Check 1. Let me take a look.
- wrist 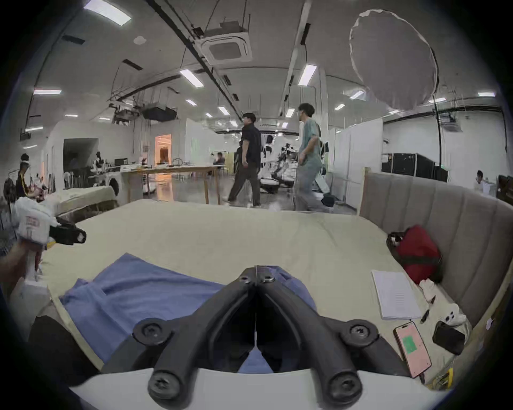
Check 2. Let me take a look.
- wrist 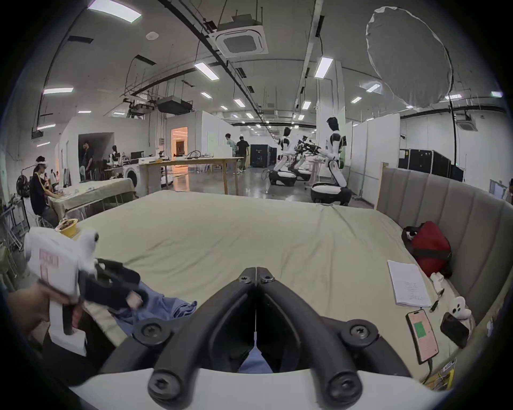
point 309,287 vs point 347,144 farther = point 347,144
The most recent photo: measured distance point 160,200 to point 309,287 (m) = 1.20
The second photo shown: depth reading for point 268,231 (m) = 0.66
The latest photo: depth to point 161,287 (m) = 0.31
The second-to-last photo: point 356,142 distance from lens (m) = 2.50
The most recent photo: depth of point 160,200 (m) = 1.07
